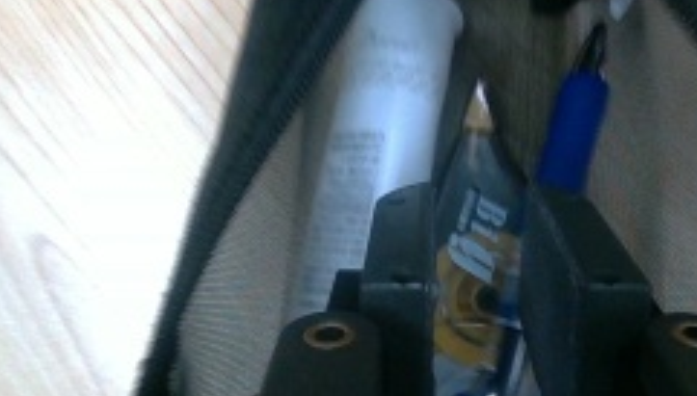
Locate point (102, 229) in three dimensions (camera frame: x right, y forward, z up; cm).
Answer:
(-6.2, 16.6, -0.8)

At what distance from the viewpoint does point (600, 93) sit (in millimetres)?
140

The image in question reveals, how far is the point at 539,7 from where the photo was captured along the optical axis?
0.160m

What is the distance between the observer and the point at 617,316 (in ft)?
0.235

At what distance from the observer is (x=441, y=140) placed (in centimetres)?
13.9

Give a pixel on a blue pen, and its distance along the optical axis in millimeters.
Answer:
[571, 117], 139 millimeters

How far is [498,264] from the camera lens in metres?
0.123

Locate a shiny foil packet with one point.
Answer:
[469, 255]

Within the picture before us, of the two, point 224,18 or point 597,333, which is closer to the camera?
point 597,333

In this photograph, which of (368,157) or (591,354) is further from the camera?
(368,157)

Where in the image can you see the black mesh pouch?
[267, 125]

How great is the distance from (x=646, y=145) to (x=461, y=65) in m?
0.052

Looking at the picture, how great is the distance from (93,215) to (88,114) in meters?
0.027

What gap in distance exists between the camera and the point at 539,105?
15.7cm

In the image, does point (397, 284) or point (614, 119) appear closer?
point (397, 284)

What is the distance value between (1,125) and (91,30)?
0.034 m

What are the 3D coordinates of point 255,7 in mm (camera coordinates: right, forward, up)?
(-14, 102, 30)

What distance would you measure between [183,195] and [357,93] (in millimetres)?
58

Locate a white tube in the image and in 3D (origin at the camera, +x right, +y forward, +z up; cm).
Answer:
[374, 137], at (0.6, 13.0, 1.2)

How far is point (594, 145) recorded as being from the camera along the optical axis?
0.463 ft

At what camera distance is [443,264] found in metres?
0.122
